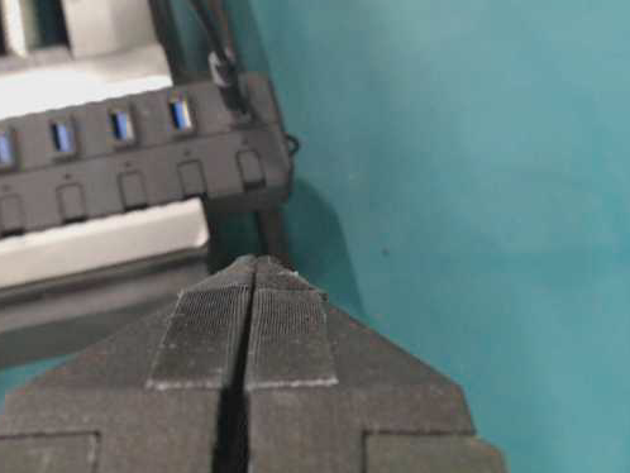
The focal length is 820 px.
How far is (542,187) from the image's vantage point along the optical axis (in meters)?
0.349

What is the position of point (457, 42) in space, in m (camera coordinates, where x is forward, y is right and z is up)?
(0.372, 0.063, 0.087)

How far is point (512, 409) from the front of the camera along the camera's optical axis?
31.5 centimetres

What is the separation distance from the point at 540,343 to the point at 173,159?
0.522 ft

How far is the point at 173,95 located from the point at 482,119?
0.140 metres

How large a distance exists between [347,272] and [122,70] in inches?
4.59

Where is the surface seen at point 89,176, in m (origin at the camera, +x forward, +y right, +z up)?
(0.277, -0.077, 0.020)

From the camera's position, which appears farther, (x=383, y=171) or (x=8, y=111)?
(x=383, y=171)

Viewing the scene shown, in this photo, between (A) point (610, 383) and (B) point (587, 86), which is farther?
(B) point (587, 86)

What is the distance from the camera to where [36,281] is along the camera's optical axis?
26.3 centimetres

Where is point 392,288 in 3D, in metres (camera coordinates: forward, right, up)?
(0.329, 0.031, -0.021)

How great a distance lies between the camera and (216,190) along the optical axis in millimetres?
280

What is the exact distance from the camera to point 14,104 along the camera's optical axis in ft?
0.938

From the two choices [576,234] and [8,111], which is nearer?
[8,111]

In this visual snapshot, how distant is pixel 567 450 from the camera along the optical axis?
31.1 cm

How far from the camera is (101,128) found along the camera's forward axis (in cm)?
28.4

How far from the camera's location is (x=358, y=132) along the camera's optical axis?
353mm

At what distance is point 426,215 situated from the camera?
0.341m

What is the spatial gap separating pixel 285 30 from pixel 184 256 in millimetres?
142

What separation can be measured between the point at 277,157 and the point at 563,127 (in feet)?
0.466

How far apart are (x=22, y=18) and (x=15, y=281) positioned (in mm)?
111

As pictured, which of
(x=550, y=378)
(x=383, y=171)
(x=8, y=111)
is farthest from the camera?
(x=383, y=171)

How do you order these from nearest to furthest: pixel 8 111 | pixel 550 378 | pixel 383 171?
pixel 8 111, pixel 550 378, pixel 383 171
